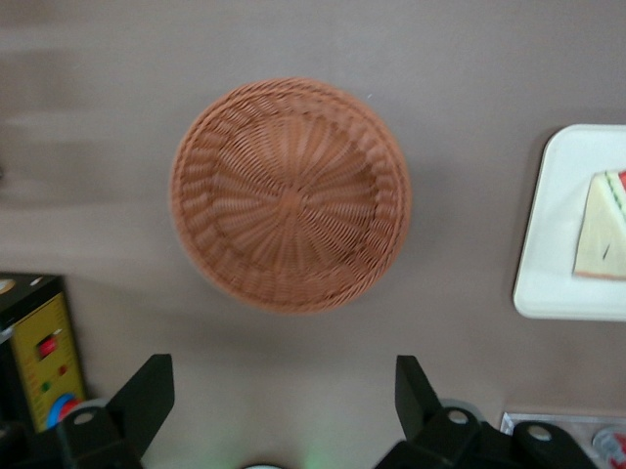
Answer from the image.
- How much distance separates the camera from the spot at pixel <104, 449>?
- 8.7 centimeters
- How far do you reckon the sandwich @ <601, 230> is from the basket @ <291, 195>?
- 41.8 centimeters
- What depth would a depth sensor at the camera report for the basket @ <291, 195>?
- 50.6 centimeters
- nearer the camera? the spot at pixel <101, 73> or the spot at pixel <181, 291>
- the spot at pixel <101, 73>
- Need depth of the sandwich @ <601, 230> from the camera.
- 50.7 centimeters
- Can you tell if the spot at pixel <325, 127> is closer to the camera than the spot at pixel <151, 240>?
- yes
